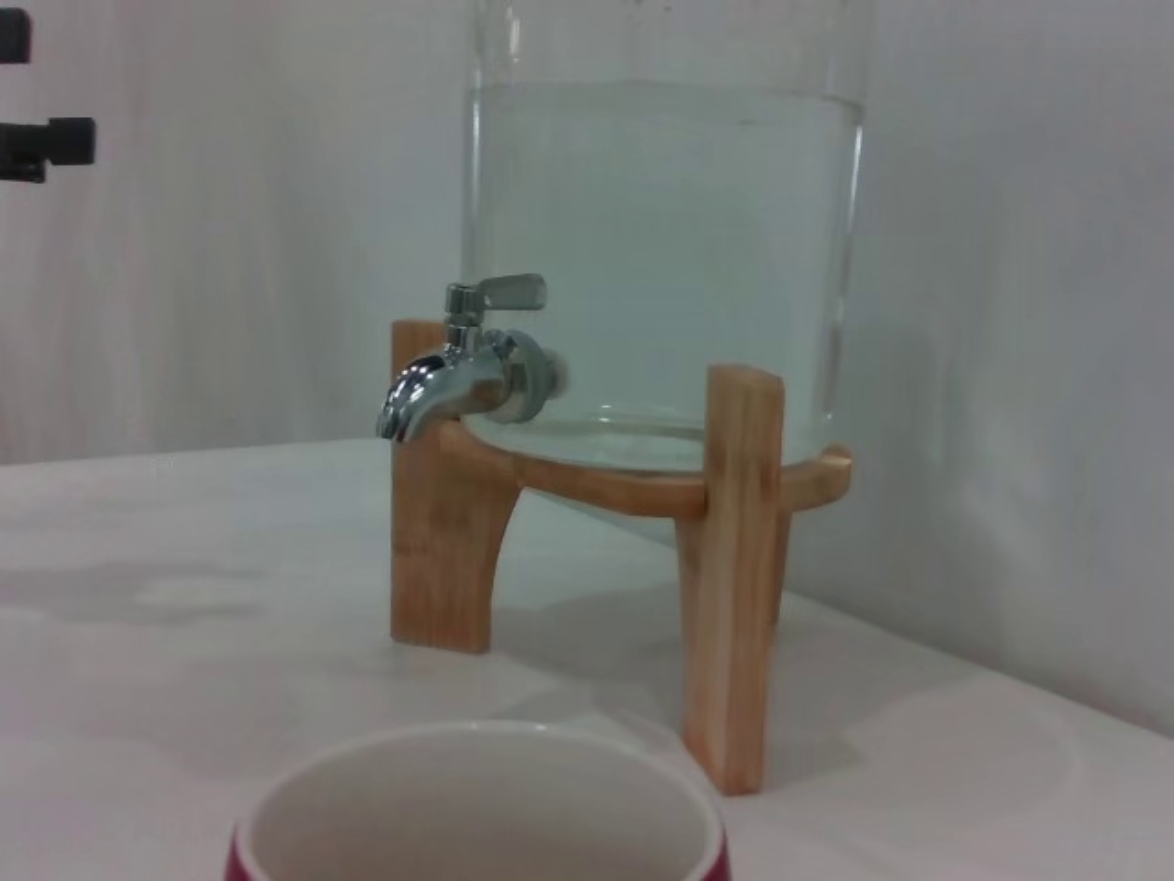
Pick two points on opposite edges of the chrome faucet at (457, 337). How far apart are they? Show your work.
Actual size ≈ 4.3 cm
Endpoints: (450, 288), (470, 413)
Size in the image = √((470 - 450)² + (413 - 288)²) = 127 px
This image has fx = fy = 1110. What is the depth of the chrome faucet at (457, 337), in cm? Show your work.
Distance = focal length · actual size / size in the image = 1110 · 4.3 / 127 = 37.6 cm
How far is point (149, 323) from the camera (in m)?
1.345
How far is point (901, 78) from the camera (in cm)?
52.0
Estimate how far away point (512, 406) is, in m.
0.394
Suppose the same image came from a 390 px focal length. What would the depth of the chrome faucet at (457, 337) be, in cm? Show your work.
Distance = focal length · actual size / size in the image = 390 · 4.3 / 127 = 13.2 cm
